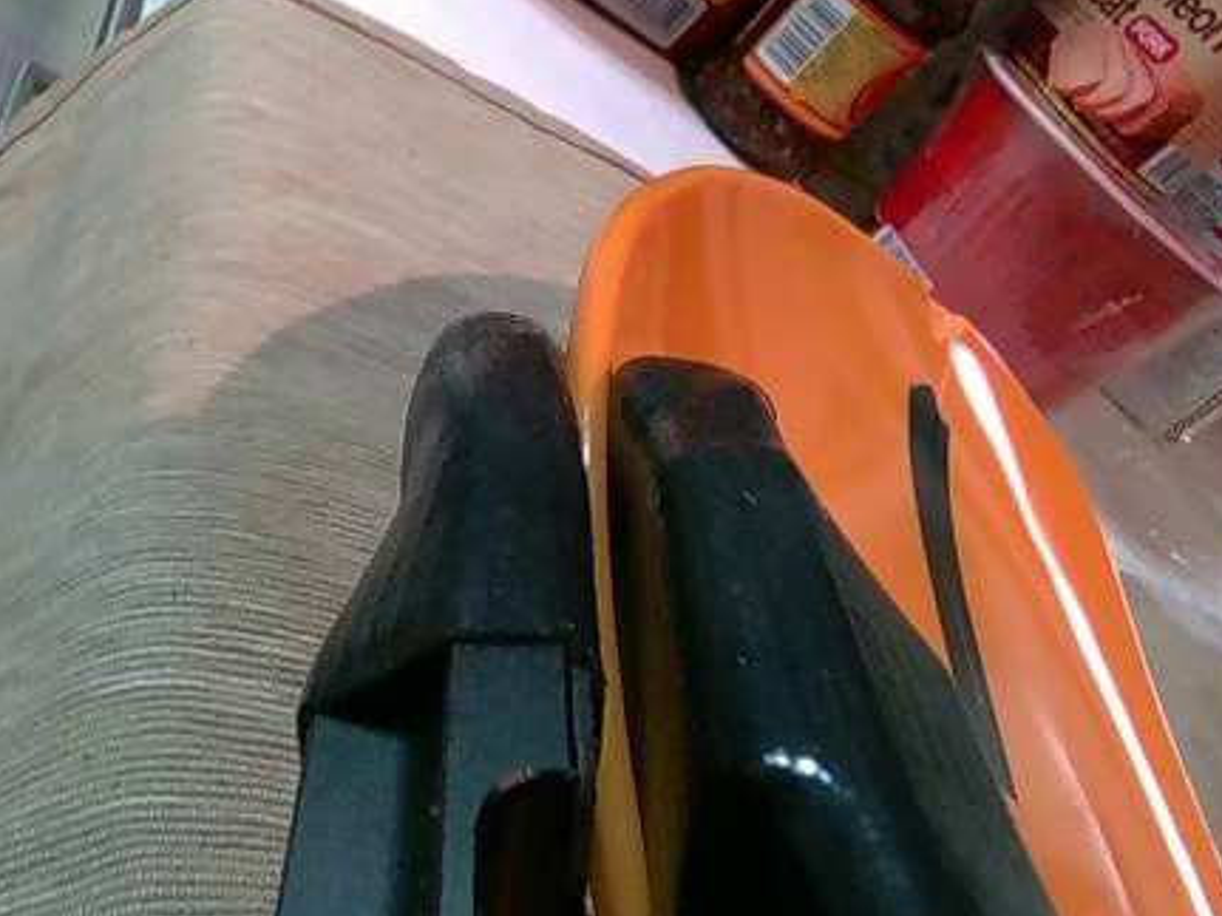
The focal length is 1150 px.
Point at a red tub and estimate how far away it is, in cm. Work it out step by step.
Pixel: (1027, 233)
Edges: (929, 146), (1153, 351)
Size in pixels = √((1153 - 929)² + (351 - 146)²) = 304 px
Actual size ≈ 10.5 cm
Depth = focal length × actual size / size in pixels = 1150 × 10.5 / 304 = 39.7 cm
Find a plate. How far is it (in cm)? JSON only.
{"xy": [718, 265], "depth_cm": 18.5}
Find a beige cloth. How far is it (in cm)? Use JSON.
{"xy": [143, 336], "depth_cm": 19.1}
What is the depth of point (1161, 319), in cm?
38.7
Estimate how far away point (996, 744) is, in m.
0.197
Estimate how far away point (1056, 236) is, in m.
0.381
